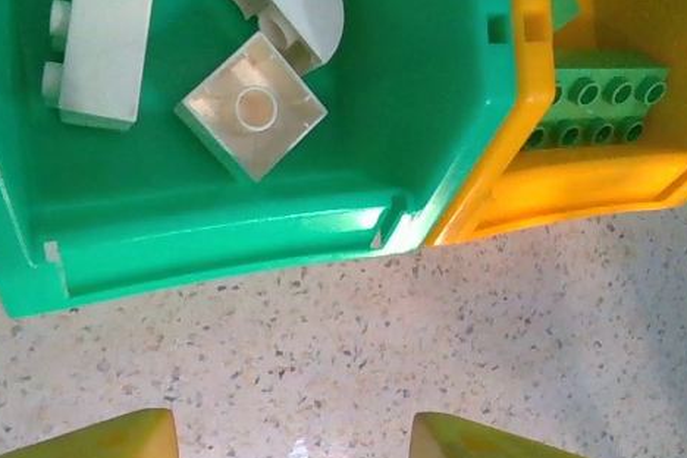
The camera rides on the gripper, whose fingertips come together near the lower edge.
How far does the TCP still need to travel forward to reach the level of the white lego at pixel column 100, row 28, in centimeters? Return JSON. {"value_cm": 8.4}
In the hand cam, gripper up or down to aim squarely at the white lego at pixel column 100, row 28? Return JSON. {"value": "up"}
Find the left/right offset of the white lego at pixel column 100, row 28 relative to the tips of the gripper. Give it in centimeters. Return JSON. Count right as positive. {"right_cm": -4.9}
